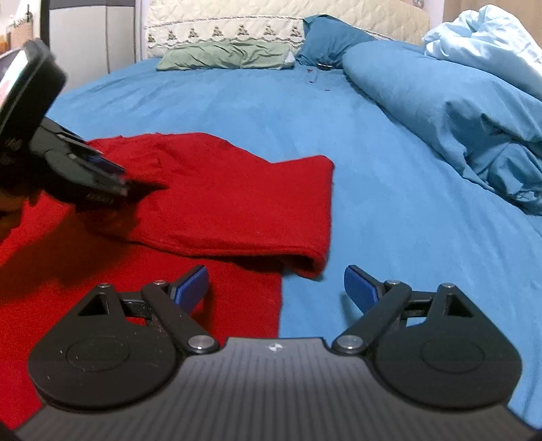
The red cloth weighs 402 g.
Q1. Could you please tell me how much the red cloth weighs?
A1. 402 g

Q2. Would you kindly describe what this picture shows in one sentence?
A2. A partly folded red cloth lies on a blue-sheeted bed with pillows and bunched bedding behind it, while black grippers are visible at the left and bottom.

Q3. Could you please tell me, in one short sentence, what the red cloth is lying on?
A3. The red cloth is lying on the blue sheet of the bed.

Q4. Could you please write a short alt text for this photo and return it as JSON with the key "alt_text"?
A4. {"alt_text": "Black robot grippers over a bed with a folded red cloth"}

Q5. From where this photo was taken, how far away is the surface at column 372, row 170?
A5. around 12.5 inches

